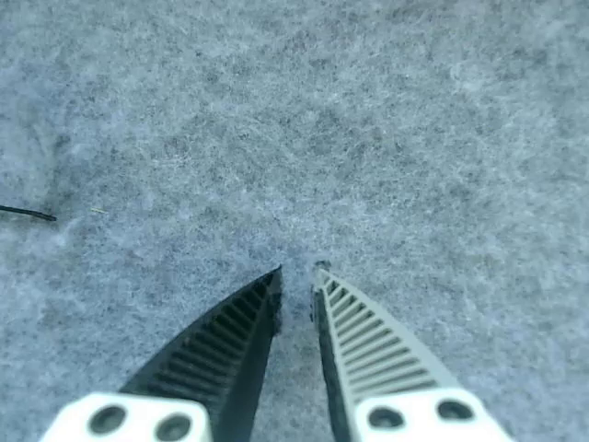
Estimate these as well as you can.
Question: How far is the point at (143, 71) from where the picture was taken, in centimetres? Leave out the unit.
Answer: 14

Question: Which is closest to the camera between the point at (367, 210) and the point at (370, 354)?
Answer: point at (370, 354)

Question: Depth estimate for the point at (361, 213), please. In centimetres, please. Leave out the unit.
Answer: 13

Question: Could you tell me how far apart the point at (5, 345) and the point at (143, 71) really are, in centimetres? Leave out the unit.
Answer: 11

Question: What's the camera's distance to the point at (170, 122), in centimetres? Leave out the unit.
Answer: 14

